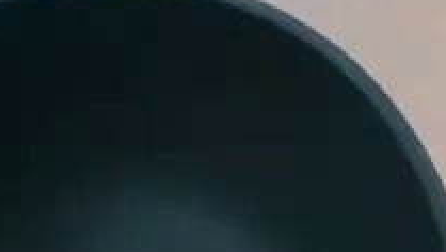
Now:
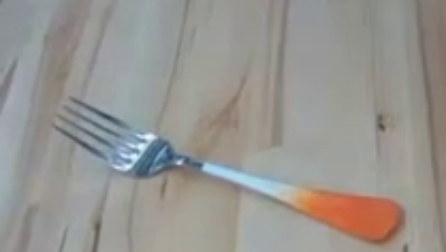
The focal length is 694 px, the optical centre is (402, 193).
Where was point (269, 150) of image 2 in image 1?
out of view
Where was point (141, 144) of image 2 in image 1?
out of view
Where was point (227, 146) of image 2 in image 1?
out of view
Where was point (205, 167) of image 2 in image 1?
out of view
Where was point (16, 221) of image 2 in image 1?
out of view
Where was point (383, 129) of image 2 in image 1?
out of view
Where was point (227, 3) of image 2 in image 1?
out of view
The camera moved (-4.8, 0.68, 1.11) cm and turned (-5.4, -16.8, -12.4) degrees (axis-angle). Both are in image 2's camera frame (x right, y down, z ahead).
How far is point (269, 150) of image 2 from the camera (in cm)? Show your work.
Same point in image 1: out of view, so can't triangulate
Depth ≈ 35.9 cm
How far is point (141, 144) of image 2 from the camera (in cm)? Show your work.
Same point in image 1: out of view, so can't triangulate
Depth ≈ 38.8 cm
